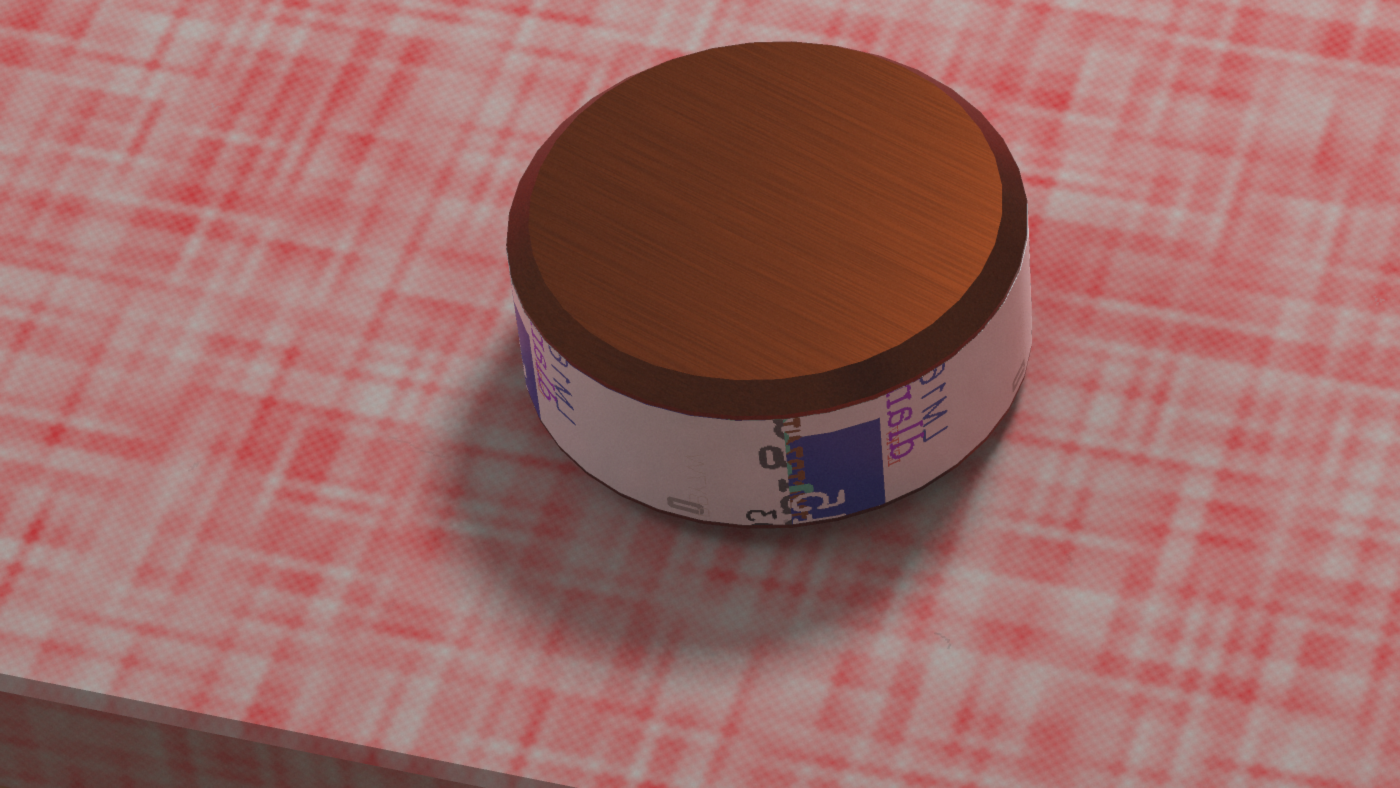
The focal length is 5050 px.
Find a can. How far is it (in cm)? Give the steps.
Pixel: (772, 284)
Edges: (516, 321), (1029, 248)
Apparent size = sqrt((1029 - 516)^2 + (321 - 248)^2) = 518 px
True size ≈ 8.3 cm
Distance = focal length * true size / apparent size = 5050 * 8.3 / 518 = 80.9 cm
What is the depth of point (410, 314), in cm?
85.6
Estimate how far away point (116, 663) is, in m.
0.808
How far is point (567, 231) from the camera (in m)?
0.817
